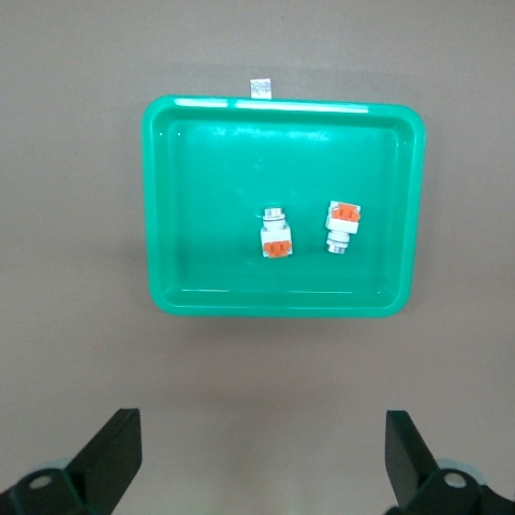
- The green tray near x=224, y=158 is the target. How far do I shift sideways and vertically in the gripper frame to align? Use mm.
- Left: 72 mm and up: 160 mm
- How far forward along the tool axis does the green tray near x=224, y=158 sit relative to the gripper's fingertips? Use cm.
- Around 36.6 cm
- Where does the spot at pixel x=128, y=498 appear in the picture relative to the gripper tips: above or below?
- Below
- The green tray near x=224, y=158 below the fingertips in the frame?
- No
